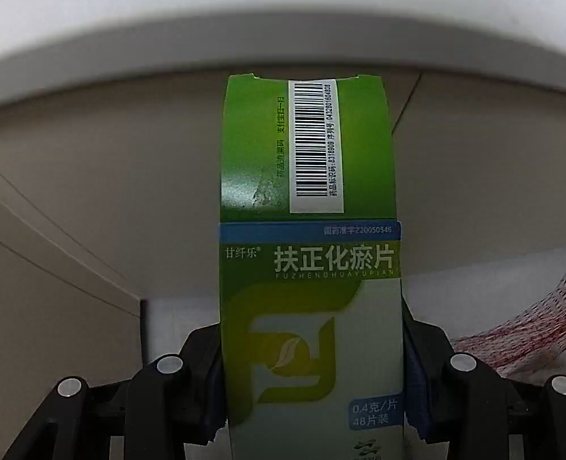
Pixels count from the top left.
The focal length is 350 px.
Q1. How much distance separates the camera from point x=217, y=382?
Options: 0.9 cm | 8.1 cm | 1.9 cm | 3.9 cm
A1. 8.1 cm

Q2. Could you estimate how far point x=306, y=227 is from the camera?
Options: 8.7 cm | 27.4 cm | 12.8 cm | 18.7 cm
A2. 8.7 cm

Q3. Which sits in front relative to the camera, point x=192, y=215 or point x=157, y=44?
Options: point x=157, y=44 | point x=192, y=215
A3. point x=157, y=44

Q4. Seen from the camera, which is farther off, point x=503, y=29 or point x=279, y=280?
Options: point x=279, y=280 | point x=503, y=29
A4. point x=503, y=29

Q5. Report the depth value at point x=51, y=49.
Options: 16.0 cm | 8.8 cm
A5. 16.0 cm

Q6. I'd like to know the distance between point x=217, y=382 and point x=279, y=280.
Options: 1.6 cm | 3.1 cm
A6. 3.1 cm

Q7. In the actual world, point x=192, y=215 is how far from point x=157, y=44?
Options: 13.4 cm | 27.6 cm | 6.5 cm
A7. 27.6 cm

